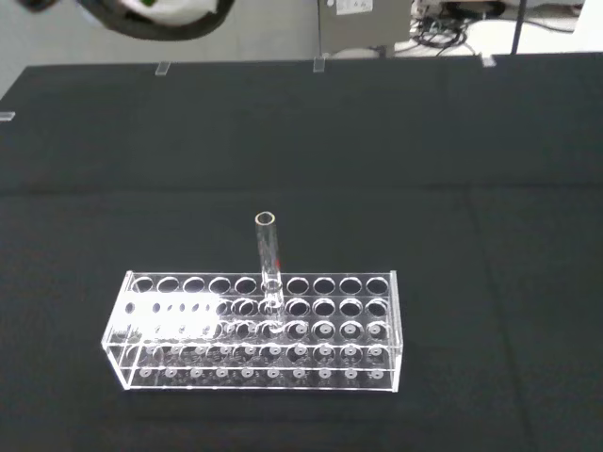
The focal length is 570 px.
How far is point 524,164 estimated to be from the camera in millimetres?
745

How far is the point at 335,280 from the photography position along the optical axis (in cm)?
52.0

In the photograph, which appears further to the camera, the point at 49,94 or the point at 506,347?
the point at 49,94

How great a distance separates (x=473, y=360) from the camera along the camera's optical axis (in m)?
0.54

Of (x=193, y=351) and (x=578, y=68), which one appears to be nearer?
(x=193, y=351)

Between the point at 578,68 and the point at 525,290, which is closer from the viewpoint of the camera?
the point at 525,290

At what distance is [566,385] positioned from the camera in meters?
0.52

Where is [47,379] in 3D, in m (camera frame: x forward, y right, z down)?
(0.541, -0.239, 0.142)

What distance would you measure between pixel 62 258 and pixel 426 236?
1.348ft

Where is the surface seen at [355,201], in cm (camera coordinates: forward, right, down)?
(70.3, 6.3, -3.1)

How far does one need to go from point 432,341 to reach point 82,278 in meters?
0.38

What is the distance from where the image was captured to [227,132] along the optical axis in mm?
820

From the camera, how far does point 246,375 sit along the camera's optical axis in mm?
528

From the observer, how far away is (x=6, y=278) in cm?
63.4

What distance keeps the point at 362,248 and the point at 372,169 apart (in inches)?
5.60

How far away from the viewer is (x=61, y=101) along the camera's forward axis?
89.4 centimetres

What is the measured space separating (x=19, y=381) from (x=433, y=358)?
0.39 metres
